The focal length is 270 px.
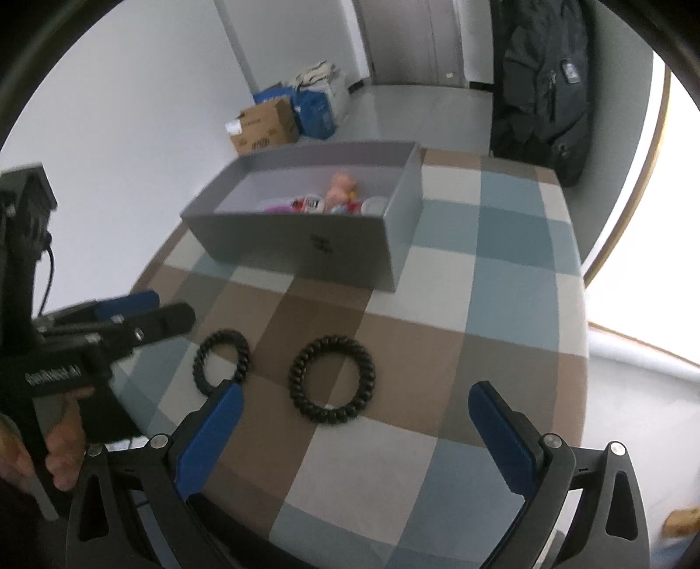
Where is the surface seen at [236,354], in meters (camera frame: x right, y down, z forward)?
(-0.085, 0.035, 0.175)

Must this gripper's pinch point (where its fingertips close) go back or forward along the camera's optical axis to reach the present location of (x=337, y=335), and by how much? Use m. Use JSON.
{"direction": "forward", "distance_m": 0.039}

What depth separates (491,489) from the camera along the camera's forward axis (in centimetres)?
10.0

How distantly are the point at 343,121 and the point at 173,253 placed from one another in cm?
150.6

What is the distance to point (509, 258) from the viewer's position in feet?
0.565

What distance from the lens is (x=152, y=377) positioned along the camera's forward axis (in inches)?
6.92

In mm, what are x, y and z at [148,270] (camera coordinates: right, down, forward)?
(-260, -42, 261)

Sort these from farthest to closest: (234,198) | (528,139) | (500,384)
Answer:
(528,139)
(234,198)
(500,384)

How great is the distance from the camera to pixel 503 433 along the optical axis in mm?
72

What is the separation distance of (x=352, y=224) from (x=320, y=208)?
0.117 metres

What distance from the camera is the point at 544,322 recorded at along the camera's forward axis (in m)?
0.141

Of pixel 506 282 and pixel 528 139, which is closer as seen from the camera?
pixel 506 282

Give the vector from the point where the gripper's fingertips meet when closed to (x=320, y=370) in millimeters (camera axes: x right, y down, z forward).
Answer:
(-23, 3, 28)

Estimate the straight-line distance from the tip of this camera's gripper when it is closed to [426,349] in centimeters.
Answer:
4.6

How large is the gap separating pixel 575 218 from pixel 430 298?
410 mm

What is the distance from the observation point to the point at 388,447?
0.125 m

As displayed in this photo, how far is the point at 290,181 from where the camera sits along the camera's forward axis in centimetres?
24.4

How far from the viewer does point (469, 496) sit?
101 mm

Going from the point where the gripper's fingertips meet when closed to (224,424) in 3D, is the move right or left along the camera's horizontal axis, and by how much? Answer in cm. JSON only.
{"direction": "left", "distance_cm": 5.0}

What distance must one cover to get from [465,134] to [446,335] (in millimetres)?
1393

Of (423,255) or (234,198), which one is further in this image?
(234,198)

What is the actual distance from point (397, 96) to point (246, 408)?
7.196 feet

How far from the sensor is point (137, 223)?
742mm

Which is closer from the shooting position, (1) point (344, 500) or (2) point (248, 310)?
(1) point (344, 500)

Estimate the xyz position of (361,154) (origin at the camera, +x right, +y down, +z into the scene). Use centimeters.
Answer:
(0.3, -12.1, 19.5)

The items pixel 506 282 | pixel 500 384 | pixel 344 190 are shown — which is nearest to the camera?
pixel 500 384

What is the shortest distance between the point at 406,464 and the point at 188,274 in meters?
0.255
